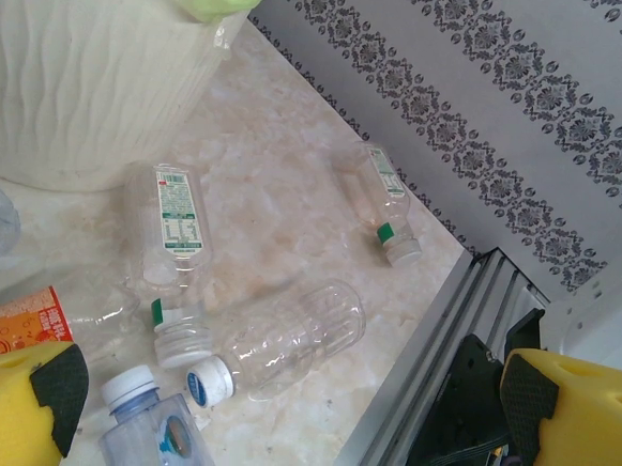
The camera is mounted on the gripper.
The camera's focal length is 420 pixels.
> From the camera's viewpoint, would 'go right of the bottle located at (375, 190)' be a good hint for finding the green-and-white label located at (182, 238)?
no
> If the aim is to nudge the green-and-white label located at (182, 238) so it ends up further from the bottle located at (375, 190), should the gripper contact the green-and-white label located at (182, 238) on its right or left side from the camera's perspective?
right
